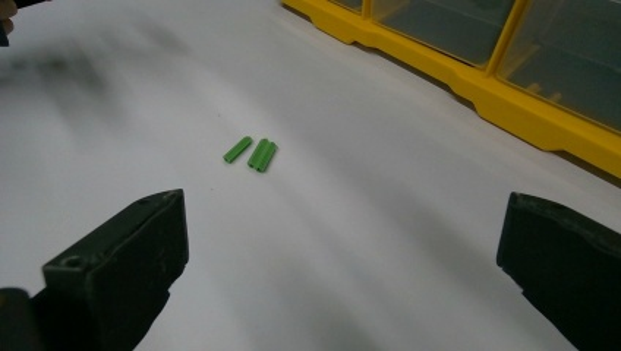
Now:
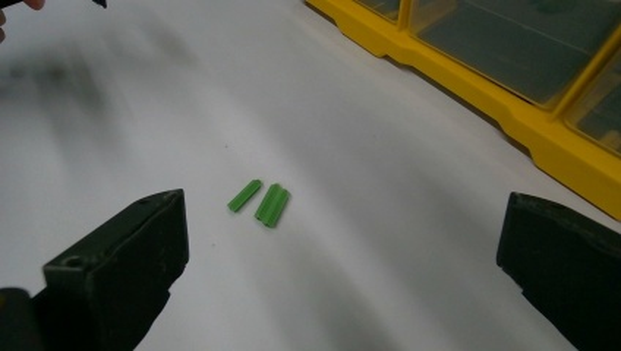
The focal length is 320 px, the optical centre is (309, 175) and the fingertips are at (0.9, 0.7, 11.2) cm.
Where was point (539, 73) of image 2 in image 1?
[473, 39]
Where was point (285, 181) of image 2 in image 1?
[272, 137]
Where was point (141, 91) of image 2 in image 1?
[140, 75]
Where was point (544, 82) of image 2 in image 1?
[477, 48]
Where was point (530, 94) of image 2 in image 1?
[469, 57]
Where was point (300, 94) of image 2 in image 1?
[282, 73]
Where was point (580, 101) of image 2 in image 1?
[505, 59]
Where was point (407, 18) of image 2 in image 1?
[370, 9]
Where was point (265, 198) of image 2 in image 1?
[256, 150]
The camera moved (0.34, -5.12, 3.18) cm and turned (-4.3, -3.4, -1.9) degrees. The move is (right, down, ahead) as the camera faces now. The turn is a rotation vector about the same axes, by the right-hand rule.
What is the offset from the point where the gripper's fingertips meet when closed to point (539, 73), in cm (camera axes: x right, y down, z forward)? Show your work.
Same point in image 1: (473, 39)
Lens distortion: small
Without the rotation = (473, 39) rotated by (4.3, 3.4, 1.9) degrees = (510, 11)
Disparity in y = 11 - 73 = -62 px
Pixels from centre = 11 - 175 = -164 px
Depth = (focal length · move down - pixels from centre · move ahead) / disparity = (320 · (-5.12) - (-164) · 3.18) / (-62) = (-1638.4 - (-521.52)) / (-62) = -1116.88 / (-62) = 18.0 cm
Right of the camera ≈ 13.1 cm
Down from the camera ≈ -5.8 cm
Offset = (right, down, depth) - fingertips = (13.1, -5.8, 18.0) - (0.9, 0.7, 11.2) = (12.2, -6.5, 6.8) cm
Between the fingers? no
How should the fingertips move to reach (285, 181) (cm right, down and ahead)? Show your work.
Same point in image 1: (272, 137)
Lens distortion: small
Without the rotation = (272, 137) rotated by (4.3, 3.4, 1.9) degrees = (292, 112)
Disparity in y = 112 - 181 = -69 px
Pixels from centre = 112 - 175 = -63 px
Depth = (focal length · move down - pixels from centre · move ahead) / disparity = (320 · (-5.12) - (-63) · 3.18) / (-69) = (-1638.4 - (-200.34)) / (-69) = -1438.06 / (-69) = 20.8 cm
Right of the camera = (x - centre x) · depth / focal length = (285 - 309) · 20.8 / 320 = -1.6 cm
Down from the camera = (y - centre y) · depth / focal length = (181 - 175) · 20.8 / 320 = 0.4 cm
Offset = (right, down, depth) - fingertips = (-1.6, 0.4, 20.8) - (0.9, 0.7, 11.2) = (-2.5, -0.3, 9.6) cm
Between the fingers? no
